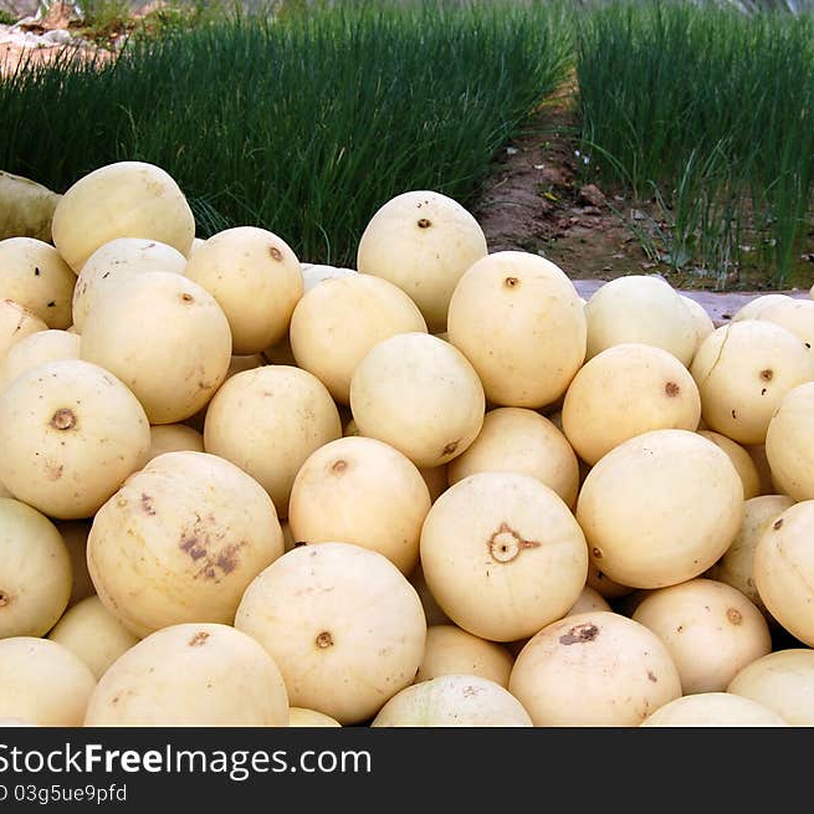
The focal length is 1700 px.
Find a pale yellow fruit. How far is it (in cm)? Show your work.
Pixel: (192, 682)
Endpoints: (95, 687), (281, 677)
Apparent span = √((281 - 95)² + (687 - 677)²) = 186 px
Physical span ≈ 14.0 cm
Distance from the camera = focal length × physical span / apparent span = 1700 × 14.0 / 186 = 128.0 cm
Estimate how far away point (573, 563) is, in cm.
152.2
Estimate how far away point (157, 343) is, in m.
1.62
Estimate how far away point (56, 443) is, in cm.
151.2
